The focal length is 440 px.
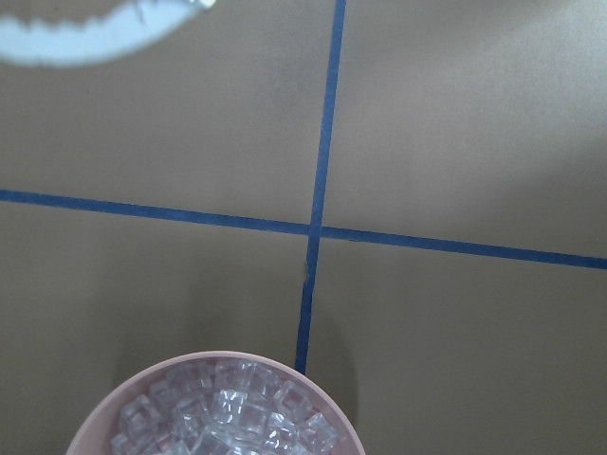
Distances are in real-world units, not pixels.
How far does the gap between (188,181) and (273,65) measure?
0.135 m

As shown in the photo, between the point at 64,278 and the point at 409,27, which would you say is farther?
the point at 409,27

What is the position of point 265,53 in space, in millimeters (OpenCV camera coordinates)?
(-37, -162, 412)

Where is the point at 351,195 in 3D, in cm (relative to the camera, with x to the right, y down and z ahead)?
(4.3, -2.8, 40.0)

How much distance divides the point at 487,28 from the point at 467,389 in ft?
1.120

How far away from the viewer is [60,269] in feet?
1.237

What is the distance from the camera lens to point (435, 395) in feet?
1.258

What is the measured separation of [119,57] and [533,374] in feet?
1.551

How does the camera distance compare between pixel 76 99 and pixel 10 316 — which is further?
pixel 76 99

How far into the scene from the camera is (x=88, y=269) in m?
0.378

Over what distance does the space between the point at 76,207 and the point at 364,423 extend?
1.027 feet

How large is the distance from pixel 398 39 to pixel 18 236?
0.389 m

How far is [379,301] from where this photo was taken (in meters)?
0.390

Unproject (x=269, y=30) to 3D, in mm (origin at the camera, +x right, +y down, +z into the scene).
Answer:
(-33, -185, 415)

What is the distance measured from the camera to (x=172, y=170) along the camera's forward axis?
39.3 centimetres

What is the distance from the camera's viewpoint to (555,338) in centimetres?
39.6

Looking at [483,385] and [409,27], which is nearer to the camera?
[483,385]

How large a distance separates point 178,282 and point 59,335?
0.354 feet

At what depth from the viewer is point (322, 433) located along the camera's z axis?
323mm

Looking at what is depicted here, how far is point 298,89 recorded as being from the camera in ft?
1.343

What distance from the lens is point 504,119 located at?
41.8 cm
